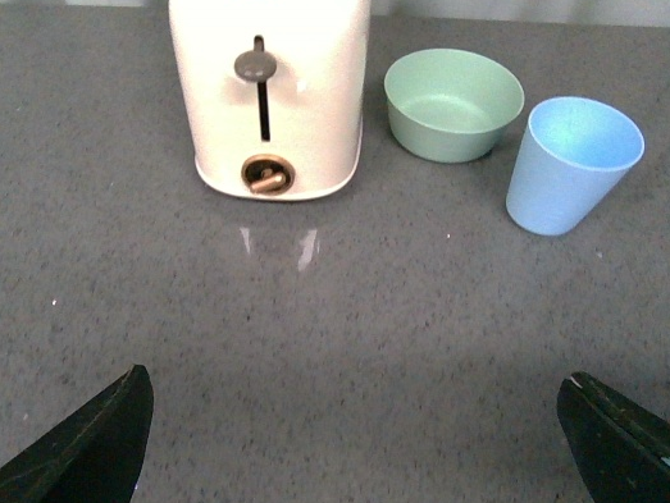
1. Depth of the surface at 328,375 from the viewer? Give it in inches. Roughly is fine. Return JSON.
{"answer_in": 13}
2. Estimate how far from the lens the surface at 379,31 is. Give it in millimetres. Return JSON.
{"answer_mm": 592}
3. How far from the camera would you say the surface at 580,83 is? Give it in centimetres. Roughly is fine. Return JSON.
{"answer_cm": 54}
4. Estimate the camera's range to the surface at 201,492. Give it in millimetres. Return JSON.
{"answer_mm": 274}
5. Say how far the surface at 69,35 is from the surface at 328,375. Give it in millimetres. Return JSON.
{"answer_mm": 491}
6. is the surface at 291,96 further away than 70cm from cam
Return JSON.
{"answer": false}
